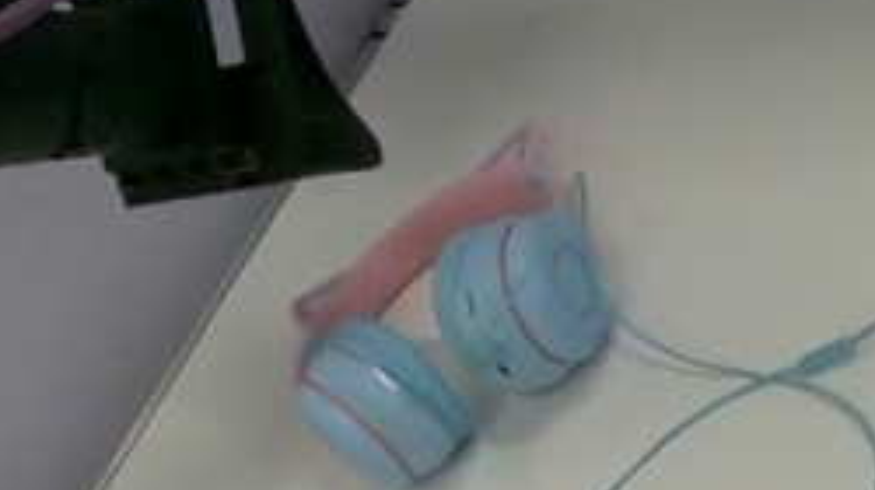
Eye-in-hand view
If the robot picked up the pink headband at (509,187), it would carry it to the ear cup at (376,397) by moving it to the left in the frame.
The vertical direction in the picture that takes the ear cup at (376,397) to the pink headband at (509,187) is up.
